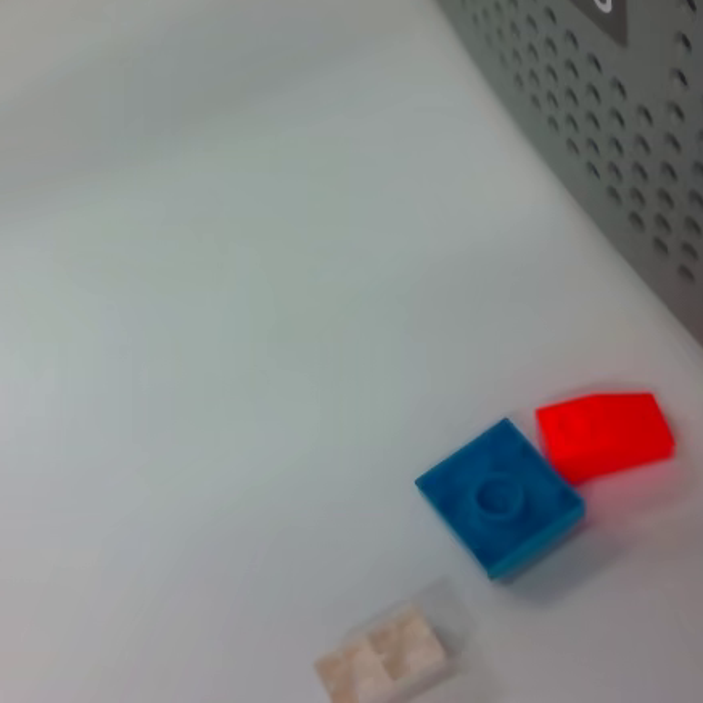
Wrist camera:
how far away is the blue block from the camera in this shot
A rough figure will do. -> ~0.26 m.
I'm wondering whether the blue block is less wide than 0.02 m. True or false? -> False.
